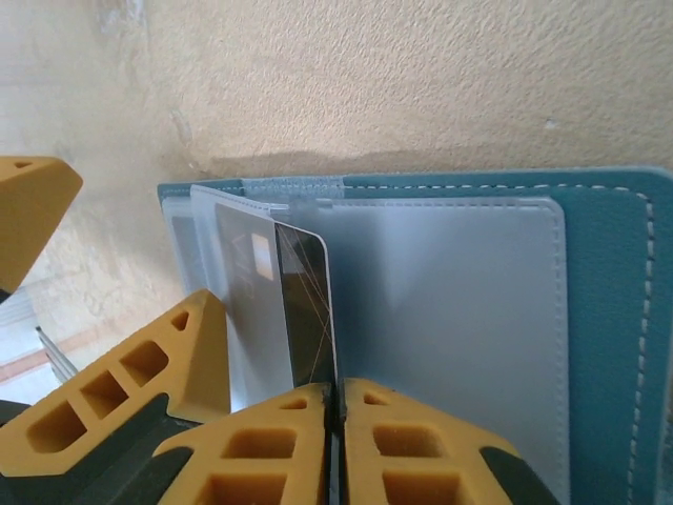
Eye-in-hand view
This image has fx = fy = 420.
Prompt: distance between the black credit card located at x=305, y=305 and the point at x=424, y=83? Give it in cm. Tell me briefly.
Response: Estimated: 5.6 cm.

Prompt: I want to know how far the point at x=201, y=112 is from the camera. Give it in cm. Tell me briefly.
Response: Close to 13.1 cm.

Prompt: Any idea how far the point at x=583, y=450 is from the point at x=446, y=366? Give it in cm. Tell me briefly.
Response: roughly 2.7 cm

